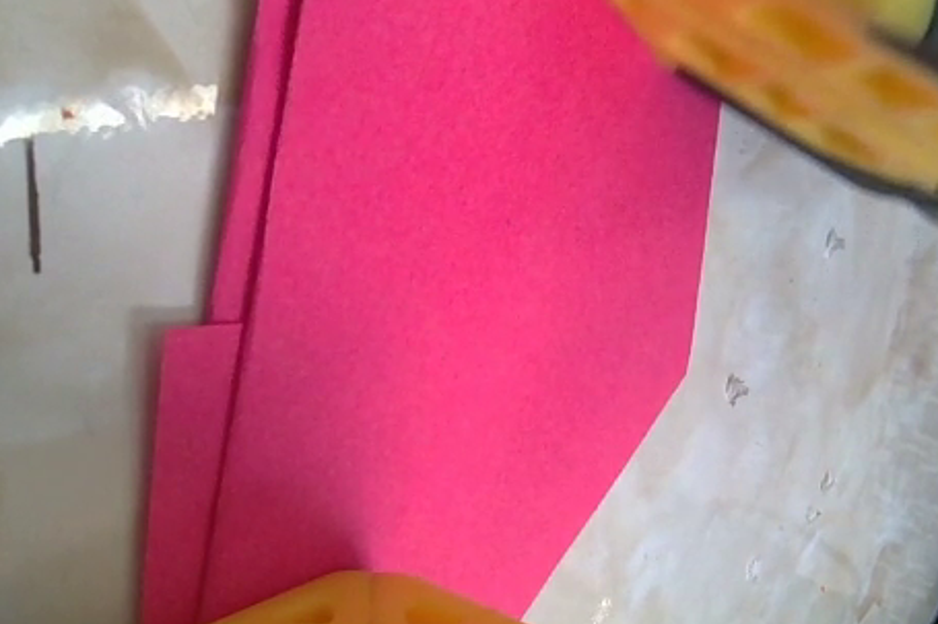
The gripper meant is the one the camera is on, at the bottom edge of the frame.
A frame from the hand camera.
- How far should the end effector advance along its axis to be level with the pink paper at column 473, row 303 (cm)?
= 1.9
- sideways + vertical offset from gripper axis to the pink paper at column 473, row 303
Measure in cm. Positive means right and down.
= [1.2, -3.1]
